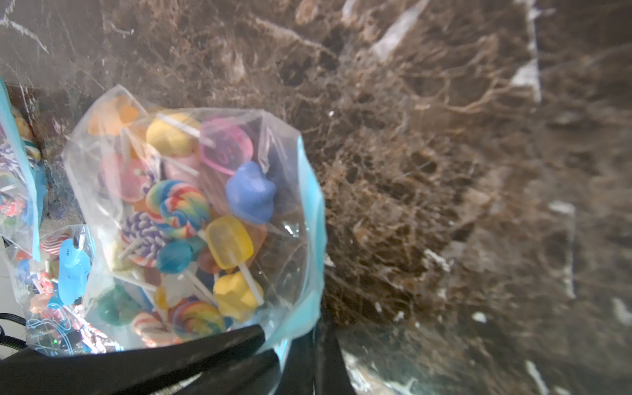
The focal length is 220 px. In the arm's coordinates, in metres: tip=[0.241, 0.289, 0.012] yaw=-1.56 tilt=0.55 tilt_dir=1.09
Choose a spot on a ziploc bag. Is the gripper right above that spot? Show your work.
Ziploc bag: at (183, 224)
Spot straight below the gripper: (319, 317)
Gap right in the picture ≈ -0.062 m
Gap up in the picture ≈ 0.036 m
Picture right, in the arm's axes = (cos(yaw), sin(yaw)) = (cos(-1.56), sin(-1.56)) = (0.011, -1.000)
Picture up, in the arm's axes = (-sin(yaw), cos(yaw)) = (1.000, 0.011)
Move = gap right * picture right + gap up * picture up = -0.062 * (0.011, -1.000) + 0.036 * (1.000, 0.011) = (0.035, 0.062) m
Target = tip + move = (0.241, 0.289) + (0.035, 0.062) = (0.276, 0.351) m
Distance to move = sqrt(0.035^2 + 0.062^2) = 0.071 m
Lined up (within 0.02 m)? 0.071 >= 0.02, so no
